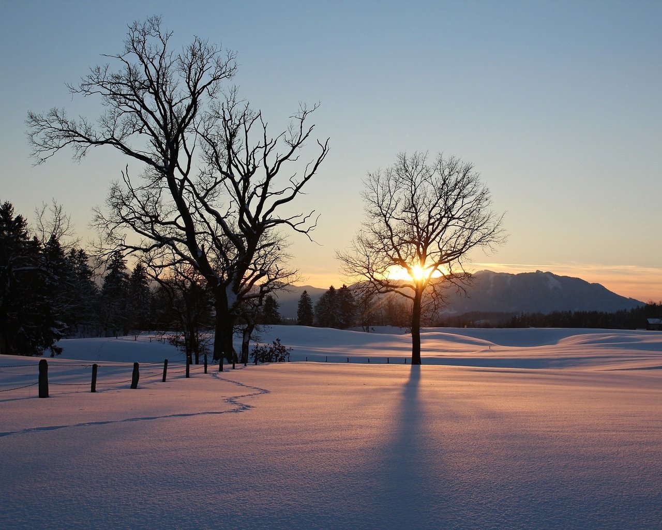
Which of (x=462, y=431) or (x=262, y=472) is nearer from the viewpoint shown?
(x=262, y=472)

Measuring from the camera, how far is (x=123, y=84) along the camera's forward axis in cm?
2636

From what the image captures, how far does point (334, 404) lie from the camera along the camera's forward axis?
1072 centimetres

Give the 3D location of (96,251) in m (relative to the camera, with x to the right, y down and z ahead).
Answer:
(-11.08, -0.62, 26.25)

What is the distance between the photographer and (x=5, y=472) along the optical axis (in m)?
5.38

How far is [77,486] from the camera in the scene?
16.3ft

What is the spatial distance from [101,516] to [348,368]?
70.3ft

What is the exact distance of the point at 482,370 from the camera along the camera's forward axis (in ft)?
81.9

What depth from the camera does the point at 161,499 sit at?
15.1 ft

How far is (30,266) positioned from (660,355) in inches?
1646

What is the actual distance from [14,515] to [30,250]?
40066 mm

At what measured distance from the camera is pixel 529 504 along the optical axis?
4.55m

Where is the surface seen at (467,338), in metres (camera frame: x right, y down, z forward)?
(17.84, 9.54, 72.44)

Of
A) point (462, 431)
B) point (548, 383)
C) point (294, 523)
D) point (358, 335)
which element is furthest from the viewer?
point (358, 335)

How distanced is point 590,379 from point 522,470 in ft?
55.9

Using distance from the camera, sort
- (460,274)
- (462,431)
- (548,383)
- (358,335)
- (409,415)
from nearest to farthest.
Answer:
(462,431), (409,415), (548,383), (460,274), (358,335)

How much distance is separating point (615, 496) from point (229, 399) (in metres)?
8.42

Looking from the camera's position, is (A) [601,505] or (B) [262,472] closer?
(A) [601,505]

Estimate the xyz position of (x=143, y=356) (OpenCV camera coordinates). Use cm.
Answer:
(-1591, 772, 4700)

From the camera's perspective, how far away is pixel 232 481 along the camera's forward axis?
514 cm

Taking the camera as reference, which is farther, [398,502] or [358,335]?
[358,335]

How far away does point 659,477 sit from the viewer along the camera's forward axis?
5.28m

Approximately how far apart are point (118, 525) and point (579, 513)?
3524 mm
